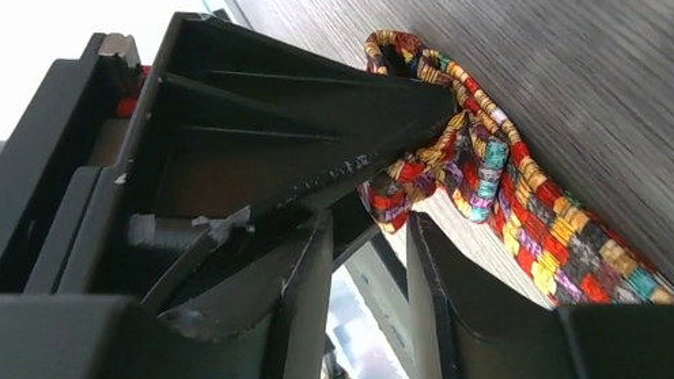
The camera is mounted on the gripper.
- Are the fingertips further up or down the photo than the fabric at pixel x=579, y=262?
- The fingertips are further up in the photo.
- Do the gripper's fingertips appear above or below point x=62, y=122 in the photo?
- The gripper's fingertips appear below point x=62, y=122 in the photo.
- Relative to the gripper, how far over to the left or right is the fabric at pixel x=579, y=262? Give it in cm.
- Something like 5.2 centimetres right.
